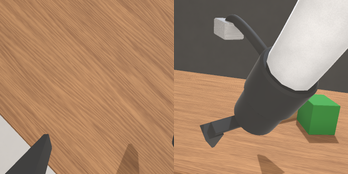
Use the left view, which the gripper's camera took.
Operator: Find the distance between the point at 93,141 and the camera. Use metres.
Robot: Roughly 0.185m from the viewpoint.
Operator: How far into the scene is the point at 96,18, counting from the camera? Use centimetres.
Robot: It's 21.1cm away.
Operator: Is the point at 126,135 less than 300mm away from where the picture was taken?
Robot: yes
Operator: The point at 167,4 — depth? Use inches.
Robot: The camera is 8.5in from the point at 167,4.
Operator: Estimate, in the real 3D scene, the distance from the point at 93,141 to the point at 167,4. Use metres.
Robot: That's roughly 0.203m.
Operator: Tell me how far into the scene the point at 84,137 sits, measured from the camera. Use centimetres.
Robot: About 18.6cm.
